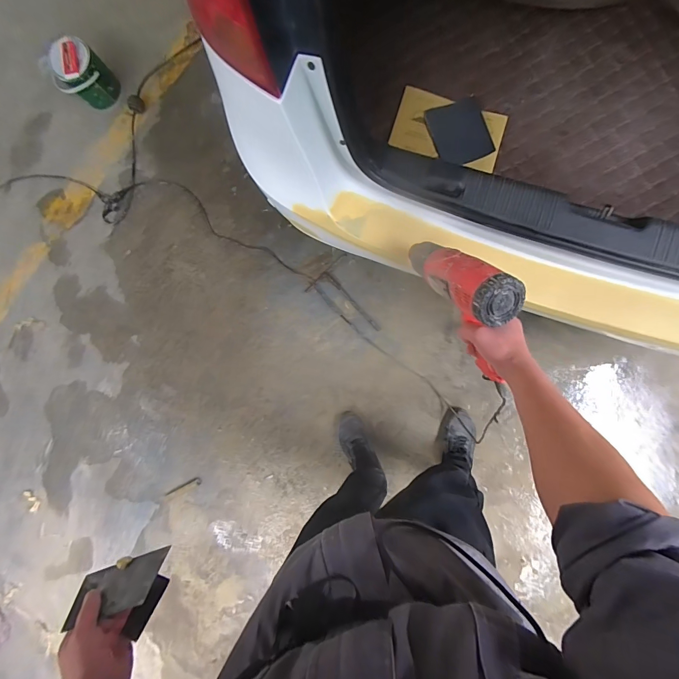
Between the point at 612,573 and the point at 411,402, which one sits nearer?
the point at 612,573

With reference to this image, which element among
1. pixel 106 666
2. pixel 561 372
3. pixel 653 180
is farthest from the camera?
pixel 561 372

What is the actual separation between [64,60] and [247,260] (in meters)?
0.942

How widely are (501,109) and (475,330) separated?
1.908 ft

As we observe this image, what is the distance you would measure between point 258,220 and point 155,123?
58.1cm

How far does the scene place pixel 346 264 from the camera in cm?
134.3

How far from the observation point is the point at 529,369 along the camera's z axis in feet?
1.494

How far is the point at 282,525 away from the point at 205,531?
29.7cm

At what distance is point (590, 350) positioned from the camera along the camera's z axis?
48.27 inches

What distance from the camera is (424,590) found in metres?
0.337

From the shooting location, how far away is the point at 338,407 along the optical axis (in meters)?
1.346

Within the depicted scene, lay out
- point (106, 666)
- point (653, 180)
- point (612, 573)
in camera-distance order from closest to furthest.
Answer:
point (612, 573), point (106, 666), point (653, 180)

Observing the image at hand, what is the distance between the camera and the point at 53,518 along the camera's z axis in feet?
4.694

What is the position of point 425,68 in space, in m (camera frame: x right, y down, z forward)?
(0.189, -0.596, 0.784)

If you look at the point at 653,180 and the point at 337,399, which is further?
the point at 337,399

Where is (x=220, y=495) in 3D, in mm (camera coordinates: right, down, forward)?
(-454, 597, 1367)

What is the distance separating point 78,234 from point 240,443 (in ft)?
3.441

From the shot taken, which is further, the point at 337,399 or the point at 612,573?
the point at 337,399

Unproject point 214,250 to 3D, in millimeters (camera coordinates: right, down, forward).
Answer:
(-468, -332, 1337)

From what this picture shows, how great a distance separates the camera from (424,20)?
2.523 ft

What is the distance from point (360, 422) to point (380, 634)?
1.005 meters

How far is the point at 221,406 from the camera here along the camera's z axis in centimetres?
135.8

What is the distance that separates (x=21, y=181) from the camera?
1.429 m
